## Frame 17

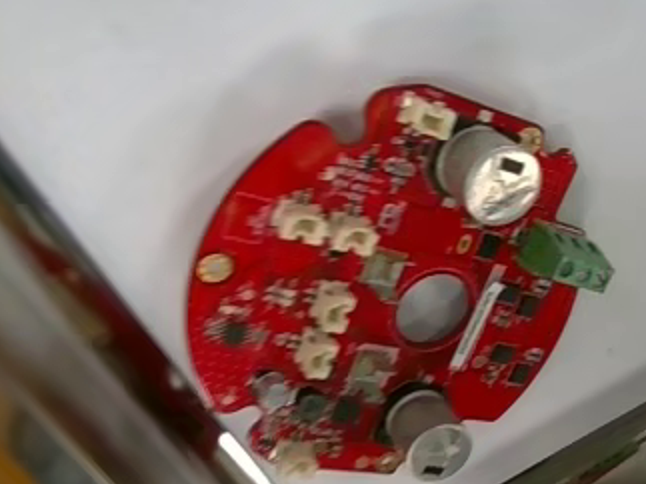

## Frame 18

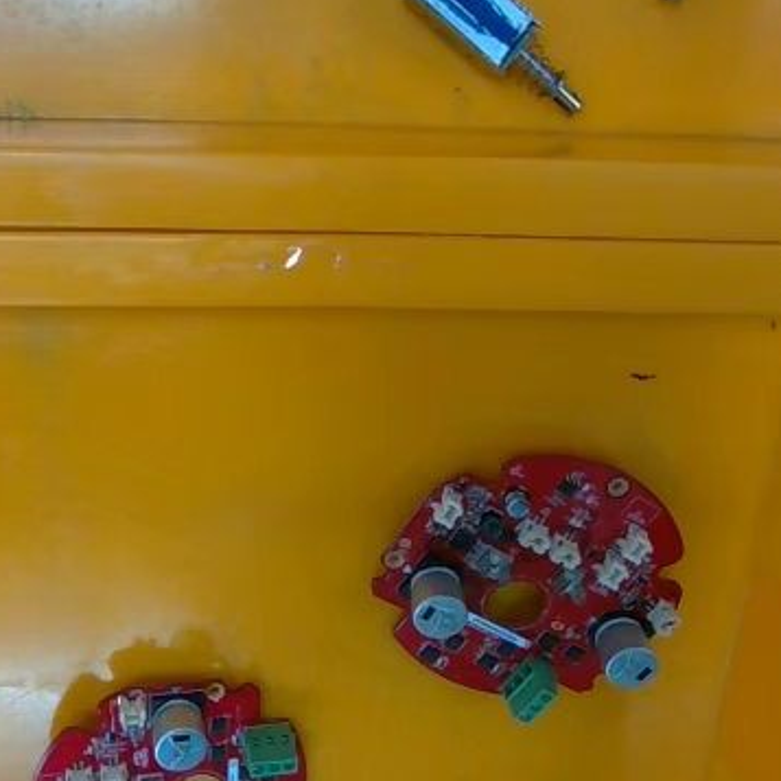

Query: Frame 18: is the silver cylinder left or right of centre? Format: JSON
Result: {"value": "left"}
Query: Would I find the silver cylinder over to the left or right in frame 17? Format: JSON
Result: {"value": "right"}
